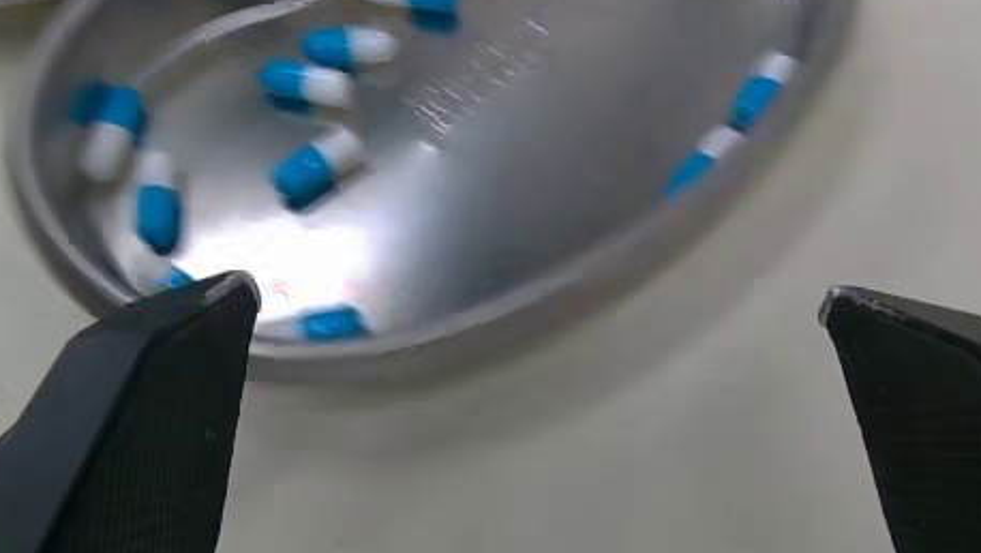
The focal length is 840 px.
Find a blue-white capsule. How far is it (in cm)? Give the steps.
Location: (121, 121)
Endpoints: (92, 179), (134, 90)
Size in the image = √((134 − 92)² + (179 − 90)²) = 98 px
Physical size ≈ 2.1 cm
Distance = focal length × physical size ÷ size in the image = 840 × 2.1 ÷ 98 = 18.0 cm
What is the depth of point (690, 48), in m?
0.186
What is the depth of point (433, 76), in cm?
18.6
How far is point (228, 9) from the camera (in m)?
0.190
